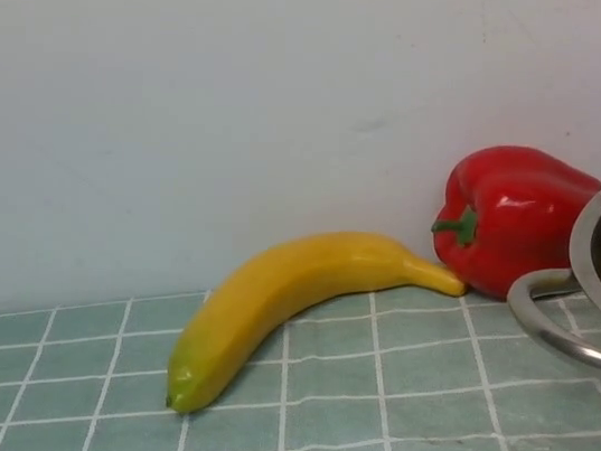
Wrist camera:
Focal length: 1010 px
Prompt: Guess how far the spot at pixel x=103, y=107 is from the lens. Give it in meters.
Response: 0.544 meters

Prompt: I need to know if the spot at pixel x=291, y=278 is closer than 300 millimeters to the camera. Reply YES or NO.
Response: NO

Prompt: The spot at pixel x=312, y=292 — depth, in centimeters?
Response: 56.3 centimeters

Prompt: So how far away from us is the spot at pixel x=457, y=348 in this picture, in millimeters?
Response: 515 millimeters

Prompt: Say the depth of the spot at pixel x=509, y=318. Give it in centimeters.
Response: 53.7 centimeters

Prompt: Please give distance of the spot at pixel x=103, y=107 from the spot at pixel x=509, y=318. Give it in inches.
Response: 9.5 inches

